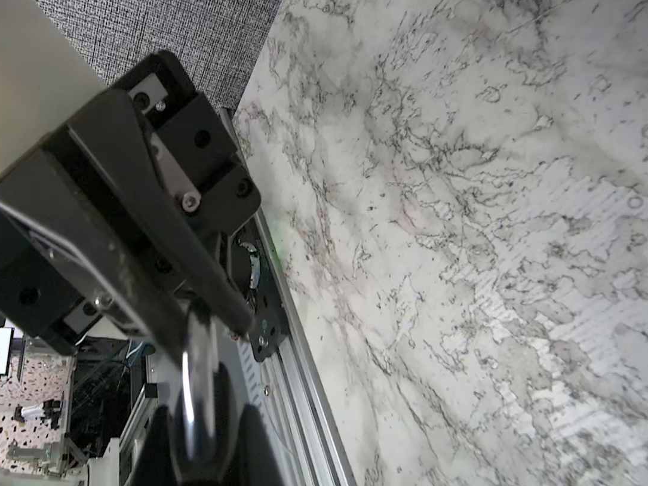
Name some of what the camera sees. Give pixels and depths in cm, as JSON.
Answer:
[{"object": "key", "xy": [197, 389], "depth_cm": 7.0}]

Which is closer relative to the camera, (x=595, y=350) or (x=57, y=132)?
(x=57, y=132)

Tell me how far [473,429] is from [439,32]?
254 millimetres

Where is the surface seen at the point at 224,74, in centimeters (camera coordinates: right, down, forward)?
(-16.7, -26.9, 64.0)

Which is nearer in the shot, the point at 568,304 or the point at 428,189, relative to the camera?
the point at 568,304

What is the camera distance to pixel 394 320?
33.4cm

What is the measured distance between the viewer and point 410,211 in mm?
331

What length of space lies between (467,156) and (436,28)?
10.3 cm

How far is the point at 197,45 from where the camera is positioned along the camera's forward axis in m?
0.59

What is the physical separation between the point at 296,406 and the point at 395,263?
0.18 m

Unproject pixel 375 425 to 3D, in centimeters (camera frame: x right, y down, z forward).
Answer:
(3.3, 12.8, 34.0)

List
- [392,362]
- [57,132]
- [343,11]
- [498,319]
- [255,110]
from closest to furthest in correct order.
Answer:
[57,132] → [498,319] → [392,362] → [343,11] → [255,110]

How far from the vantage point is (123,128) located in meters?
0.10

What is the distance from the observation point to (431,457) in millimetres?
301

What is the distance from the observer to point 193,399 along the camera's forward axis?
7.1cm

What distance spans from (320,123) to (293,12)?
6.98 inches

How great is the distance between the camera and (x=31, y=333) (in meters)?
0.12

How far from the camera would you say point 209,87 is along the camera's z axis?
2.123 feet
